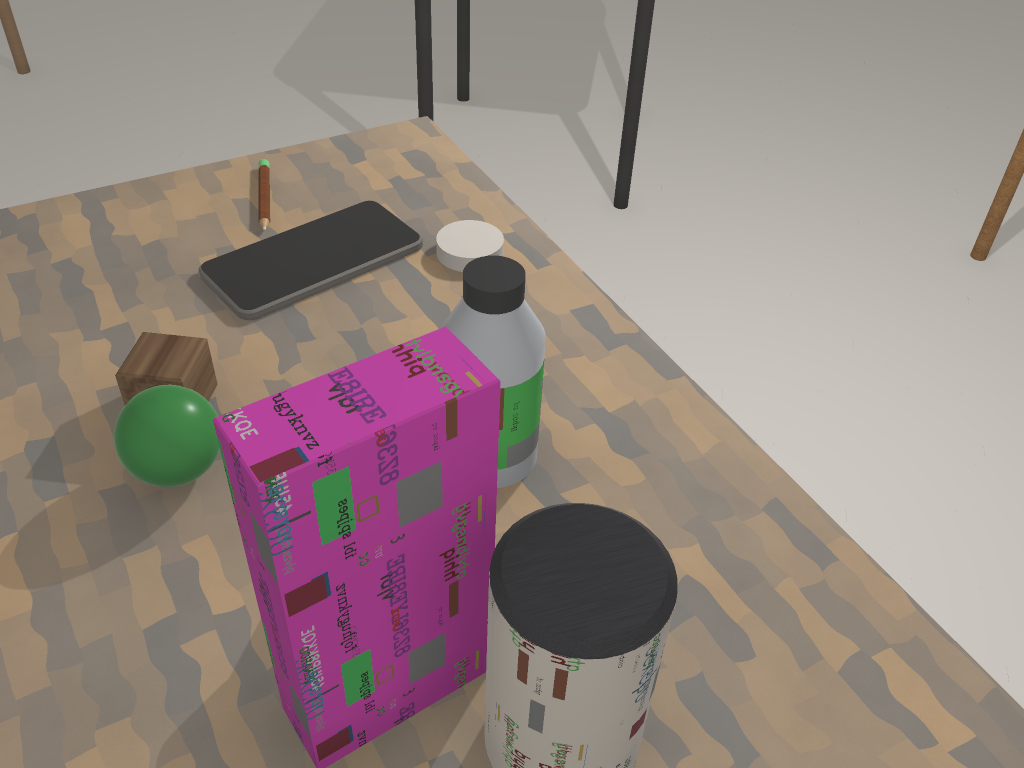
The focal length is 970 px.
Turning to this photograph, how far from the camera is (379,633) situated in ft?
1.211

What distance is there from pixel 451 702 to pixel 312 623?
11.5cm

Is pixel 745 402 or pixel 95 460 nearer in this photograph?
pixel 95 460

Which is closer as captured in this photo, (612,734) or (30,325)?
(612,734)

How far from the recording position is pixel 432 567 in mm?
364

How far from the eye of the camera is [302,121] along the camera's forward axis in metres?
2.080

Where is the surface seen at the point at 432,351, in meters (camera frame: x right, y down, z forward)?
(-0.027, -0.011, 0.331)

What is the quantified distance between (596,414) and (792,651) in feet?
0.583

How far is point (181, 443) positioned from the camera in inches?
19.12

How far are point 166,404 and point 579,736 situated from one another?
0.882 ft

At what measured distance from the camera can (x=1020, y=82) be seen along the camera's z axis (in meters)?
2.349

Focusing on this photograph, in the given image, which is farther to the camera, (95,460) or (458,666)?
(95,460)

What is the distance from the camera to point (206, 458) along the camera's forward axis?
1.638ft

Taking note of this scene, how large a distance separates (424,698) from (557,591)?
4.94 inches

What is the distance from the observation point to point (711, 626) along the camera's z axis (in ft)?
1.522

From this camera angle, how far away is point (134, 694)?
42.8cm

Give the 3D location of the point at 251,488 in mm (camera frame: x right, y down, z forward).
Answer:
(-79, 32, 293)
